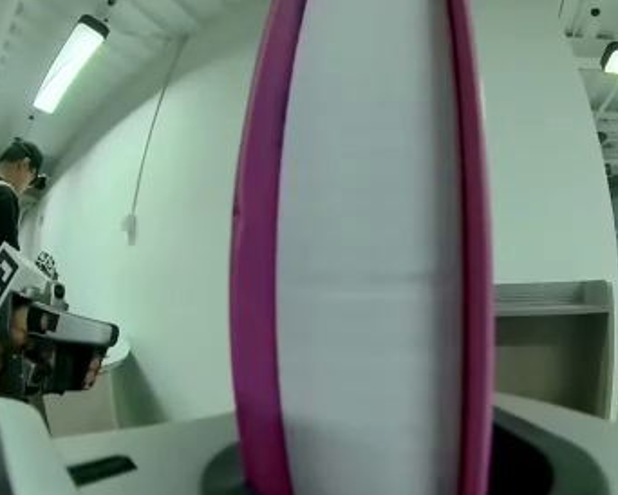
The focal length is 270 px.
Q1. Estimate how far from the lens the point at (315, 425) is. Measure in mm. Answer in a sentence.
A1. The z-distance from the camera to the point at (315, 425) is 61 millimeters.

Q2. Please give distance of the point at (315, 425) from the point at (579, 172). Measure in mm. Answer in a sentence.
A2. The distance of the point at (315, 425) from the point at (579, 172) is about 757 millimeters.

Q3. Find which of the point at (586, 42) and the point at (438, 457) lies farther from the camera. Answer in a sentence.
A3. In this photo, of the point at (586, 42) and the point at (438, 457), the more distant one is the point at (586, 42).

